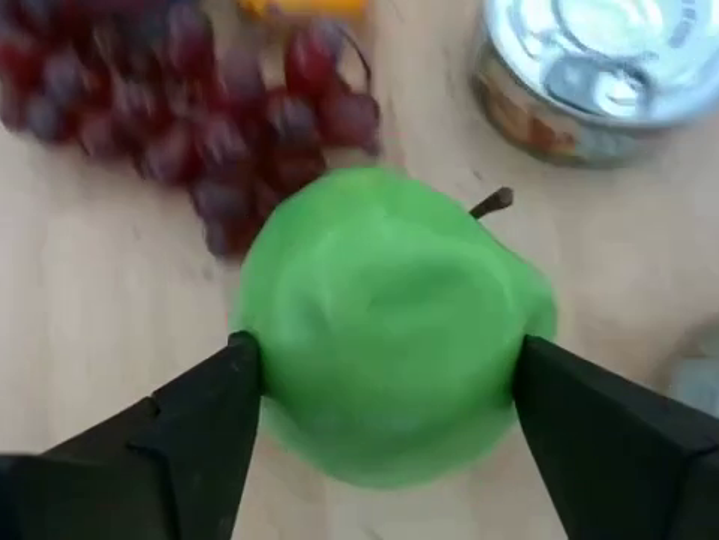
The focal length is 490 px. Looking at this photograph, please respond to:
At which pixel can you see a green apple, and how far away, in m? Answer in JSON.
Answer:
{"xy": [388, 345], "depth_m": 0.092}

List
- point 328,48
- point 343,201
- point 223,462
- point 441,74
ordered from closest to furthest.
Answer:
1. point 223,462
2. point 343,201
3. point 328,48
4. point 441,74

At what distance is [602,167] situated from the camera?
17.4 centimetres

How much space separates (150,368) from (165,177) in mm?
68

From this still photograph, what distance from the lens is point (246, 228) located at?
0.147 meters

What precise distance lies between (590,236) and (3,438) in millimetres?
218

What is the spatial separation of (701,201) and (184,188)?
18.4 cm

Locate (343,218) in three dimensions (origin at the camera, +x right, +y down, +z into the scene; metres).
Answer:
(-0.003, -0.011, 0.100)

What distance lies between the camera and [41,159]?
0.607ft

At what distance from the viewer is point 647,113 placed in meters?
0.143

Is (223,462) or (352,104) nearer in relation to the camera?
(223,462)

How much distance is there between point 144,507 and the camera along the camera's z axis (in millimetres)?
54

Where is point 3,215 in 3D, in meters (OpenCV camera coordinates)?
(-0.138, -0.021, 0.181)

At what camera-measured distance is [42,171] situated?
18.4cm

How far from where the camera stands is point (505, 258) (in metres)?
0.103

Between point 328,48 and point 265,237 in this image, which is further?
point 328,48

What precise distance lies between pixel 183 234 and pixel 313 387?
106 mm

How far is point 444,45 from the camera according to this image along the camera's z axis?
0.186 metres
